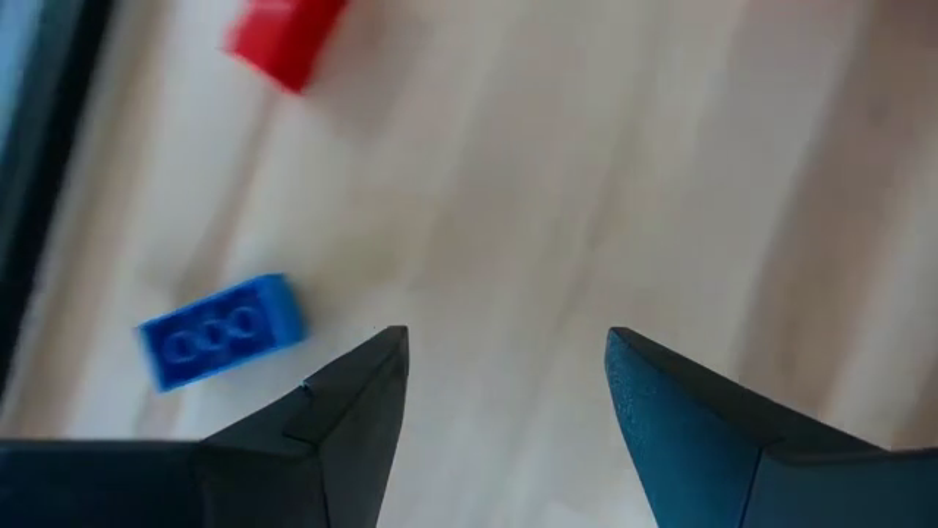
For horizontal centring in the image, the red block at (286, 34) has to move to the right.
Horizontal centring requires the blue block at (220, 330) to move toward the right.
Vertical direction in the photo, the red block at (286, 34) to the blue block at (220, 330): down.
